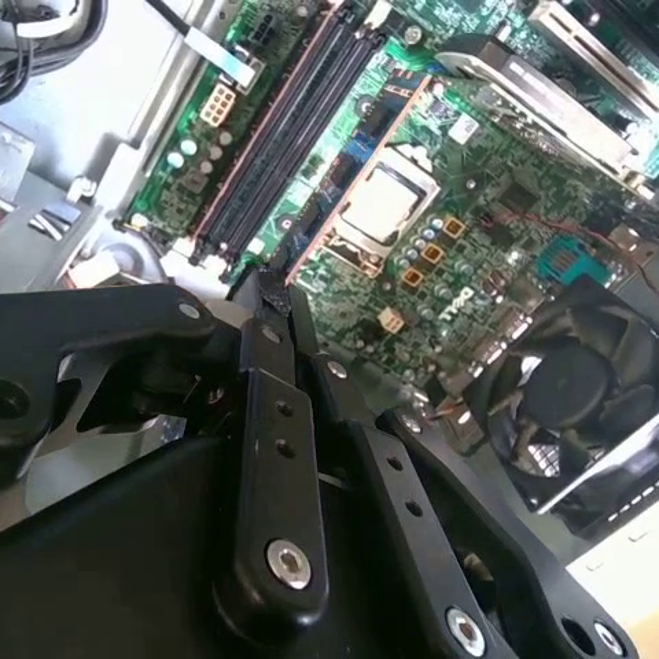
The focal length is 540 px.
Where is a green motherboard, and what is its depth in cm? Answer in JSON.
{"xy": [427, 302], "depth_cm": 34.4}
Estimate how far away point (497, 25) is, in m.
0.267
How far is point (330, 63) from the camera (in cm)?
27.0
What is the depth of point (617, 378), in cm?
23.7
